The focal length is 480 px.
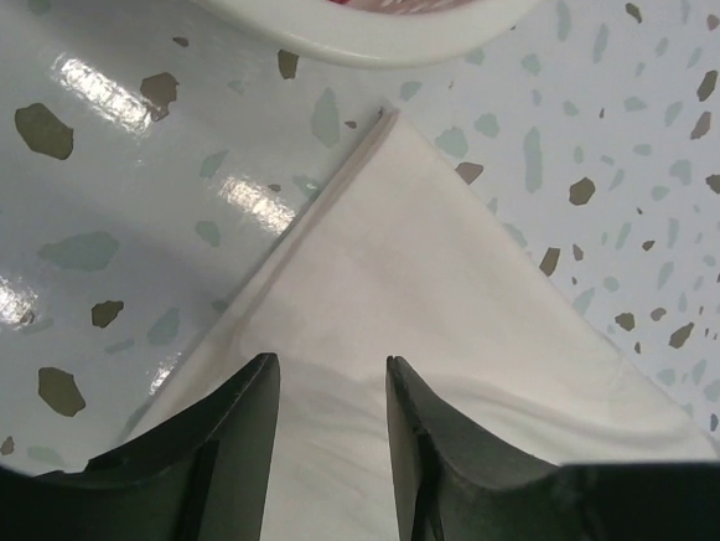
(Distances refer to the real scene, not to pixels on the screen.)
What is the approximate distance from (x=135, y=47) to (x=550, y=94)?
189 mm

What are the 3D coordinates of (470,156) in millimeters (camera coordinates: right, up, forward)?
(52, 53, 229)

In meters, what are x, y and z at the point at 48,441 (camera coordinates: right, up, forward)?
(-0.116, -0.063, 0.175)

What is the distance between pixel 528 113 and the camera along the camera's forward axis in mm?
238

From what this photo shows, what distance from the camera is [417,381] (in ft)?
0.383

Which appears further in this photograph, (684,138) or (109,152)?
(684,138)

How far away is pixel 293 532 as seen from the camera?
0.223 metres

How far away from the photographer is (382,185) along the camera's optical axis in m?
0.211

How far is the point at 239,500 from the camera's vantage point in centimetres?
9.2

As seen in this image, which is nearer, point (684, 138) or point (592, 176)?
point (592, 176)

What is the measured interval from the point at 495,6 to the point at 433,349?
0.512 feet

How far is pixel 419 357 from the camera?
23.5 centimetres

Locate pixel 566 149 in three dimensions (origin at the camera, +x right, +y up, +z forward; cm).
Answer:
(10.8, 6.3, 25.2)

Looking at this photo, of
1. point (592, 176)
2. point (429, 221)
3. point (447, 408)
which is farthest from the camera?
point (592, 176)

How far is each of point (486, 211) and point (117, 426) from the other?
18.7 centimetres

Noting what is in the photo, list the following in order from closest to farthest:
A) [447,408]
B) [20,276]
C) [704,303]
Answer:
[447,408], [20,276], [704,303]

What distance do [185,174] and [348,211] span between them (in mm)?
67

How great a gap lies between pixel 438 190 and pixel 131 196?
0.421 ft

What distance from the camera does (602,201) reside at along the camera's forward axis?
0.880ft

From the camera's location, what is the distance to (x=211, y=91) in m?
0.180

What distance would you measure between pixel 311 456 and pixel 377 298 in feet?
0.258

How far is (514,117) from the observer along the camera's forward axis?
0.773ft

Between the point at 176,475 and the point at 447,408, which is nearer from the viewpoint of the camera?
the point at 176,475
